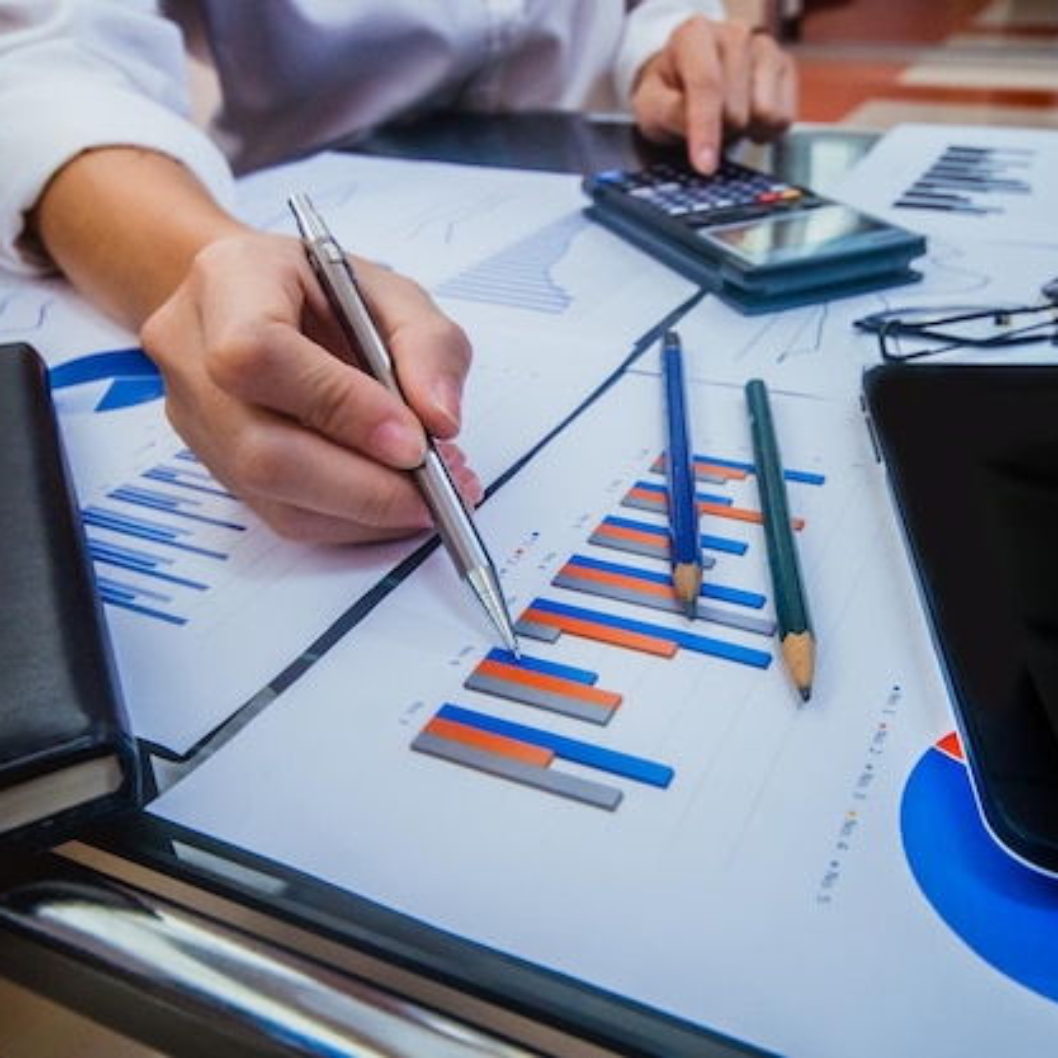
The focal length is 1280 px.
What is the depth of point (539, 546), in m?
0.347
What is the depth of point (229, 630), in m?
0.322
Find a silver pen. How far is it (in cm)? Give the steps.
Position in the image: (432, 457)
Edge pixels: (300, 194), (518, 655)
Size in the image = sqrt((518 - 300)^2 + (655 - 194)^2) = 510 px
Real size ≈ 13.2 cm
Depth = focal length * real size / size in the image = 1280 * 13.2 / 510 = 33.1 cm
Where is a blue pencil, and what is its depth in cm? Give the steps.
Position in the image: (681, 480)
Edge pixels: (671, 331), (691, 615)
Size in the image = sqrt((691 - 671)^2 + (615 - 331)^2) = 285 px
Real size ≈ 7.6 cm
Depth = focal length * real size / size in the image = 1280 * 7.6 / 285 = 34.1 cm
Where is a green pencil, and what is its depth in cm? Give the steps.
Position in the image: (780, 541)
Edge pixels: (754, 379), (805, 698)
Size in the image = sqrt((805 - 754)^2 + (698 - 379)^2) = 323 px
Real size ≈ 8.1 cm
Depth = focal length * real size / size in the image = 1280 * 8.1 / 323 = 32.1 cm
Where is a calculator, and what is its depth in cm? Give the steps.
Position in the image: (752, 234)
Edge pixels: (584, 191), (917, 272)
Size in the image = sqrt((917 - 584)^2 + (272 - 191)^2) = 343 px
Real size ≈ 14.1 cm
Depth = focal length * real size / size in the image = 1280 * 14.1 / 343 = 52.6 cm
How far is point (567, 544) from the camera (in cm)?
34.7
